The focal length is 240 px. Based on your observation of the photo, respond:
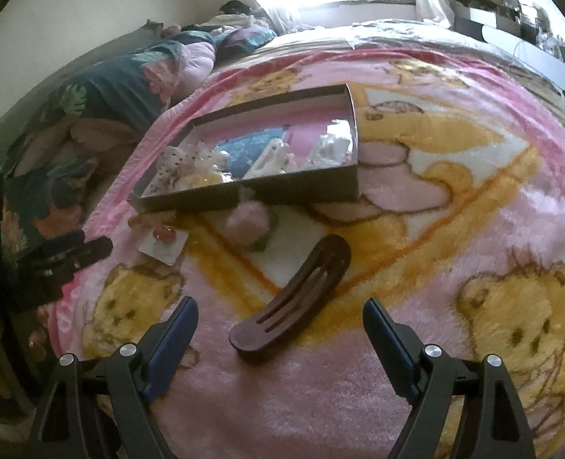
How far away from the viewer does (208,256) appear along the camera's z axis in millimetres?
223

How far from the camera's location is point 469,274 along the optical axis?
0.139 m

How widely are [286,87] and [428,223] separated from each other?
44.0 centimetres

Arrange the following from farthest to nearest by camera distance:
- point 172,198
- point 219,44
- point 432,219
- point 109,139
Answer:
point 219,44 > point 109,139 > point 172,198 > point 432,219

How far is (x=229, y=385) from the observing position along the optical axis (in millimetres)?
139

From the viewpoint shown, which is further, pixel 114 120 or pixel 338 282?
pixel 114 120

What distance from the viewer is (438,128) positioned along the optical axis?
0.255 metres

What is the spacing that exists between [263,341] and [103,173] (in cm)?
68.8

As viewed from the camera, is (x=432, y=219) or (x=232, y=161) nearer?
(x=432, y=219)

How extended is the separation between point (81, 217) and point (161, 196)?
0.392 meters

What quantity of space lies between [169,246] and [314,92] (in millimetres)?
316

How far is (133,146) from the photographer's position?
0.606 m

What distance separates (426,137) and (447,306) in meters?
0.217

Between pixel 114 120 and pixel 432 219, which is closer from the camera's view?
pixel 432 219

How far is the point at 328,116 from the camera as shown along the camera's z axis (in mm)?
331

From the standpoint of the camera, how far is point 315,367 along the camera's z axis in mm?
135

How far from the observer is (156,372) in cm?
6.6

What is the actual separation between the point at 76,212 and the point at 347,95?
24.52 inches

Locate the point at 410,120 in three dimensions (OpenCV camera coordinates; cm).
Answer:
(18.2, -15.7, 28.2)

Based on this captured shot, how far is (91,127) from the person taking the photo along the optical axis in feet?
1.493

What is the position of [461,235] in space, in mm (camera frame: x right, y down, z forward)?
(151, 3, 162)

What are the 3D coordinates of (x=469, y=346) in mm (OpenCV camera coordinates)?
(125, 76, 108)

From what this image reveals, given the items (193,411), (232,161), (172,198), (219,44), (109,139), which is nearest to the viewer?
(193,411)
